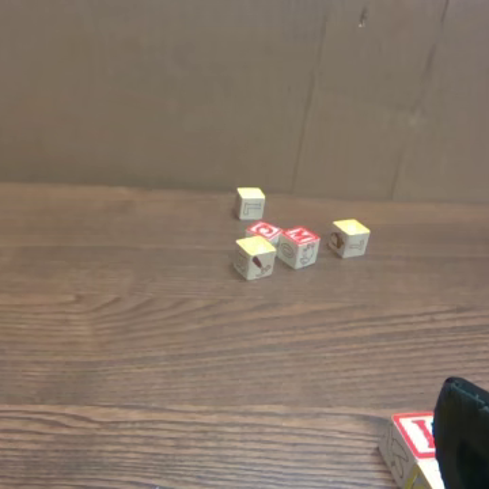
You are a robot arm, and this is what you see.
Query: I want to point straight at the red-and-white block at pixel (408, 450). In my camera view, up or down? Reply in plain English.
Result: Head down to aim at the red-and-white block at pixel (408, 450).
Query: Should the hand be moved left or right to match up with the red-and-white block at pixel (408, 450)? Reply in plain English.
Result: Looks like right.
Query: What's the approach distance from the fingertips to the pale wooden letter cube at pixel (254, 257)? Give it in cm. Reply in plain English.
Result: 30.5 cm from the fingertips.
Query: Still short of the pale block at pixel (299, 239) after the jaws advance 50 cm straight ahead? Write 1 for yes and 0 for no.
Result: 0
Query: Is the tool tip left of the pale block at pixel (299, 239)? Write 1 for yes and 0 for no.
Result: 1
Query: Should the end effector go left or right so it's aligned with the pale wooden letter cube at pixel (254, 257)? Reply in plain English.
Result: Right, I think.
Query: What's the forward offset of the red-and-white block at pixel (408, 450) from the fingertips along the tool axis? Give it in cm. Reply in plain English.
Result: The red-and-white block at pixel (408, 450) is 10.1 cm ahead.
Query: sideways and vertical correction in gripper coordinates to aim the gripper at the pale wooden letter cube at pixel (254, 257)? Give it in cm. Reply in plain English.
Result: The sideways and vertical offset from the gripper's axis to the pale wooden letter cube at pixel (254, 257) is 5.5 cm to the right and 12.4 cm down.
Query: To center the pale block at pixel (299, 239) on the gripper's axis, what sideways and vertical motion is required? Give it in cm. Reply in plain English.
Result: The alignment correction needed for the pale block at pixel (299, 239) in the gripper's own frame is 10.4 cm to the right and 12.1 cm down.
